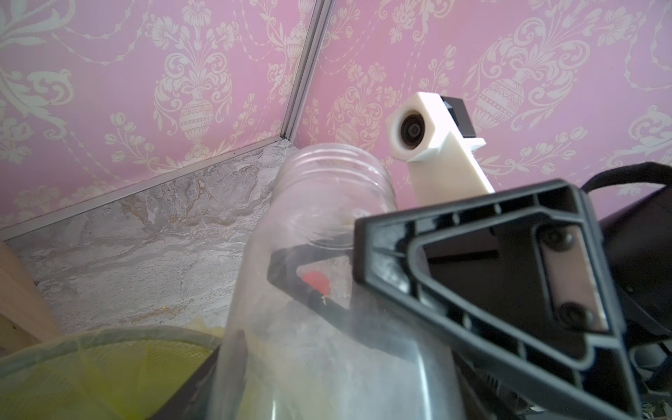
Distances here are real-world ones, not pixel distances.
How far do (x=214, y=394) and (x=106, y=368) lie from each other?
0.441 ft

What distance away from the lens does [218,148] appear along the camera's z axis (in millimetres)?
650

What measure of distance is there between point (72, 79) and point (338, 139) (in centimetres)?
57.9

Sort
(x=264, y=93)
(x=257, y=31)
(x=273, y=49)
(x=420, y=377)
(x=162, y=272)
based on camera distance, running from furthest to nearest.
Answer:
1. (x=264, y=93)
2. (x=273, y=49)
3. (x=257, y=31)
4. (x=162, y=272)
5. (x=420, y=377)

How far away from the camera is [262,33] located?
534 mm

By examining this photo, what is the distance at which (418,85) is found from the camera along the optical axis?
1.897 feet

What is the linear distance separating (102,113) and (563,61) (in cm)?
81.4

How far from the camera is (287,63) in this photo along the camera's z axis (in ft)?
2.147

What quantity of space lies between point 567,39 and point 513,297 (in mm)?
581

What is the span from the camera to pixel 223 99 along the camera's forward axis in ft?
1.834

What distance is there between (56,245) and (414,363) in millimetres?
568

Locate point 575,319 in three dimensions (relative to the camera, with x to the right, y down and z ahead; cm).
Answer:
(6.9, 3.0, 6.7)

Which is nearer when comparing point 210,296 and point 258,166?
point 210,296

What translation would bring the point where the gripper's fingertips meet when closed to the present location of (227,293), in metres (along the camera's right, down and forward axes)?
(-0.195, 0.099, 0.338)

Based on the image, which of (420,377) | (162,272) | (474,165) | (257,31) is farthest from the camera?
(257,31)

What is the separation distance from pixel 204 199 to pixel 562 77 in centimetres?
76.2

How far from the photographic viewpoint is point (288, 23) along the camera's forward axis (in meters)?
0.572

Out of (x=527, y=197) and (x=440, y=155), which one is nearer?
(x=527, y=197)

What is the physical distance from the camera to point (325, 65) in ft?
2.254

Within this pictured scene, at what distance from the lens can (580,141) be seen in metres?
0.462

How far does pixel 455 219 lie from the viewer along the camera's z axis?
0.215 ft

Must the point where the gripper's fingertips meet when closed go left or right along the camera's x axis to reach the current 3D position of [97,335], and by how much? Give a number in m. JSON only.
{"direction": "left", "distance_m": 0.135}

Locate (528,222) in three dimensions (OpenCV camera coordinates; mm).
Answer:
(63, 5, 76)

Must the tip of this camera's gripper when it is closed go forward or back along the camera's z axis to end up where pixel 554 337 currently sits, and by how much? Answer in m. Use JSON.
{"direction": "back", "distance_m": 0.028}

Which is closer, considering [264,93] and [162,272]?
[162,272]

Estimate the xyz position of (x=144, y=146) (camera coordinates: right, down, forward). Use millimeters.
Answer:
(-385, -114, 478)

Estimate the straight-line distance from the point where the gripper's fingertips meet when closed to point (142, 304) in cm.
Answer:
42.5
